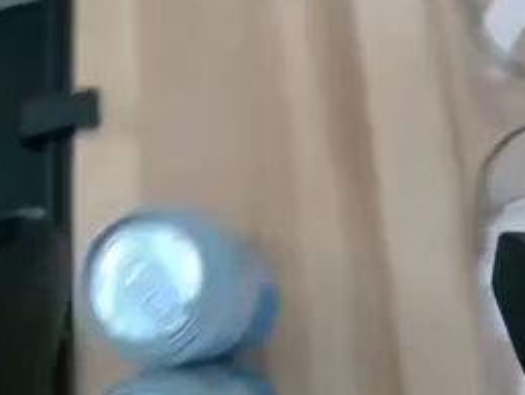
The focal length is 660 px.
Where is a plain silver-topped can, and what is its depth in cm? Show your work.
Location: (180, 294)
Endpoints: (179, 208), (179, 363)
Apparent size = 363 - 208 = 155 px
True size ≈ 6.0 cm
Distance from the camera = focal length · true size / apparent size = 660 · 6.0 / 155 = 25.5 cm
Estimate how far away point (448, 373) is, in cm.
32.7
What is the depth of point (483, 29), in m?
0.37
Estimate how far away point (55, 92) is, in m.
0.43
